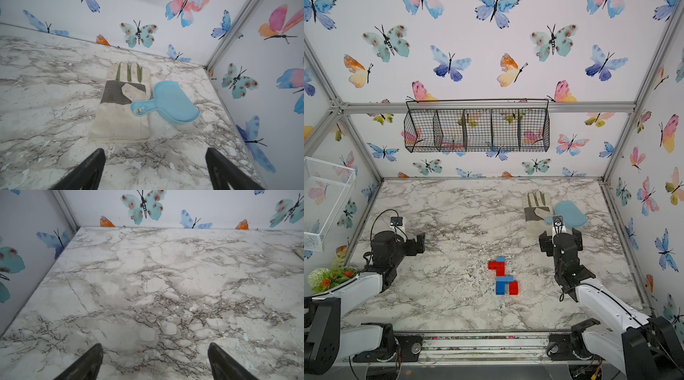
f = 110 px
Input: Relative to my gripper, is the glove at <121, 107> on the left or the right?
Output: left
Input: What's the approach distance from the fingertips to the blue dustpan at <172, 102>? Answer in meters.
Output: 0.208m
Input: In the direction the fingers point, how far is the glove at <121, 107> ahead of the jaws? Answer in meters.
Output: 0.169m
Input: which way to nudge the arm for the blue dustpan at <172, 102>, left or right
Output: right
